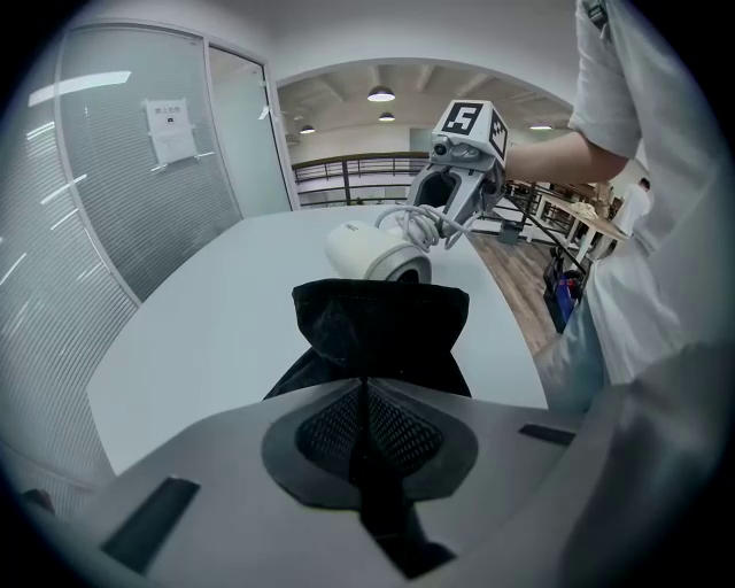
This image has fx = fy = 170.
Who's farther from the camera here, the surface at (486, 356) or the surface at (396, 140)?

The surface at (396, 140).

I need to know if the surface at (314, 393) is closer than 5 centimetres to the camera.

No.

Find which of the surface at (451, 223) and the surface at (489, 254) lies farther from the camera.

The surface at (489, 254).

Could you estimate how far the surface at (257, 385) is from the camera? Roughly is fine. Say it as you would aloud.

Eighteen centimetres.

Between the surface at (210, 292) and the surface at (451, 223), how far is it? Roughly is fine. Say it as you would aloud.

Forty-nine centimetres.

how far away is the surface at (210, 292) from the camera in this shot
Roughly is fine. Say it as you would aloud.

Thirty-three centimetres.

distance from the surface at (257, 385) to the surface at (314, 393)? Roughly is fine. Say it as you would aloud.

Sixteen centimetres.

